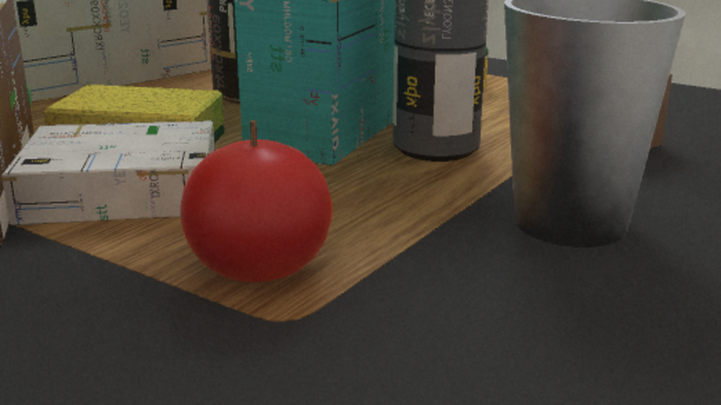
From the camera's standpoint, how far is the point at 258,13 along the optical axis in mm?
447

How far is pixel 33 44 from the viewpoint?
0.566 m

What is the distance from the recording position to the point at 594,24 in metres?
0.316

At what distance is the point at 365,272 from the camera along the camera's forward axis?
1.133 feet

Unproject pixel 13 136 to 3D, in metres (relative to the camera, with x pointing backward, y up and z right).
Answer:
(-0.426, 0.034, -0.174)

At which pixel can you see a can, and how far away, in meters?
[439, 35], 0.438 meters

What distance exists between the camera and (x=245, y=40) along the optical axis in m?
0.457

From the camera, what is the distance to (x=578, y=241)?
36.6 centimetres

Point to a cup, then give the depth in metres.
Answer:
(583, 108), 0.335 metres

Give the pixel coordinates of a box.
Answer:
(104, 172)

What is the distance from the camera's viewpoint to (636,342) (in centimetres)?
29.4

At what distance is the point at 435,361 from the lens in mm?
285
